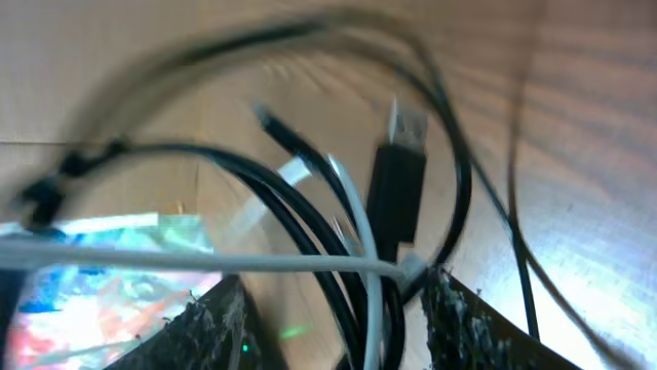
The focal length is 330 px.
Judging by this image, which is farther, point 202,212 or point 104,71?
point 202,212

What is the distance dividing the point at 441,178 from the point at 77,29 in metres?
0.811

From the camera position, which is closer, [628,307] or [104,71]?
[628,307]

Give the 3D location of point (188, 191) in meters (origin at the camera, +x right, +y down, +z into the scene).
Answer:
(-0.392, 0.024, 0.952)

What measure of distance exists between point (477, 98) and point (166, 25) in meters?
0.786

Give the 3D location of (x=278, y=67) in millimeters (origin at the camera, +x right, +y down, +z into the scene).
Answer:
(-61, -152, 436)

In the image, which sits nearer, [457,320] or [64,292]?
[457,320]

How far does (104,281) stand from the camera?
3.060ft

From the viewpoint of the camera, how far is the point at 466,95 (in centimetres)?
20.4

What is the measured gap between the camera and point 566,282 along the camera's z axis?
0.533 feet

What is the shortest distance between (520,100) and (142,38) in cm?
81.9

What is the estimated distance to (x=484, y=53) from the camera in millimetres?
193

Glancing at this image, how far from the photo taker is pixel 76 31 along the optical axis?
2.238ft

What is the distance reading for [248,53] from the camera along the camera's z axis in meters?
0.528

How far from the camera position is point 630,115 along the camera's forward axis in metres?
0.139

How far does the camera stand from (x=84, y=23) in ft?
2.242

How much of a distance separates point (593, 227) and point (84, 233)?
1.033 metres
